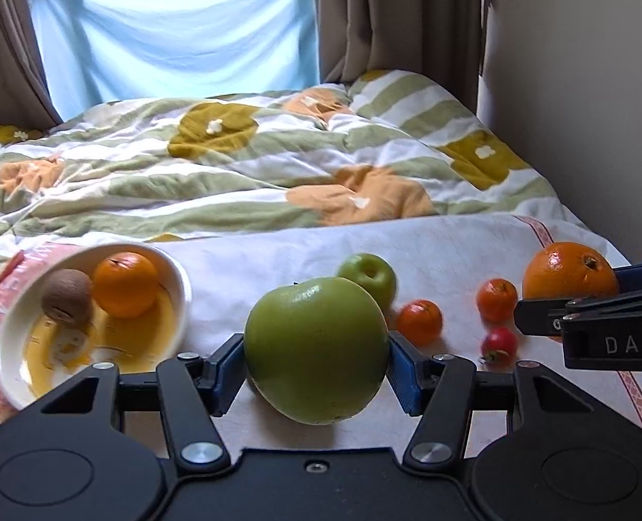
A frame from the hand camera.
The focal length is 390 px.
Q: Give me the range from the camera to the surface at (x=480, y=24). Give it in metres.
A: Somewhere near 1.143 metres.
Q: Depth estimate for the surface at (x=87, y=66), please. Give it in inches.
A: That's 49.5 inches.
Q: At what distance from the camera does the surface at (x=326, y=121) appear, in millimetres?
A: Approximately 1085 millimetres.
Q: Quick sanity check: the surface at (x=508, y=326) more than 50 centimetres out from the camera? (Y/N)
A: N
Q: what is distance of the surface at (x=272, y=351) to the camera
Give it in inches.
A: The surface at (x=272, y=351) sits about 4.8 inches away.
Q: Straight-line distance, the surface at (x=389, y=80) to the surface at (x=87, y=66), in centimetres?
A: I'd say 122.7 centimetres.
